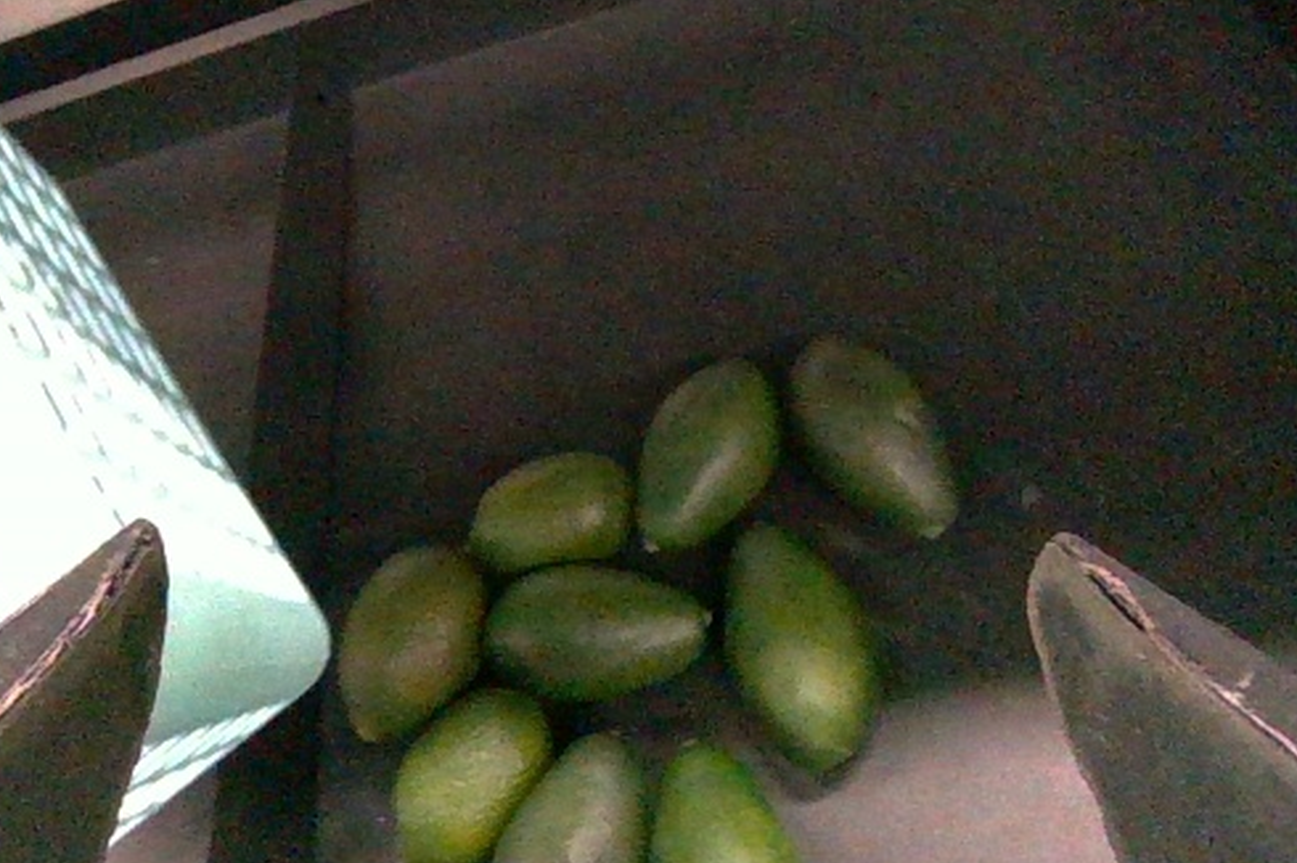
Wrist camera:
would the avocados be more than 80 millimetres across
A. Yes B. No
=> B
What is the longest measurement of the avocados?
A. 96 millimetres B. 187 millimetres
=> A
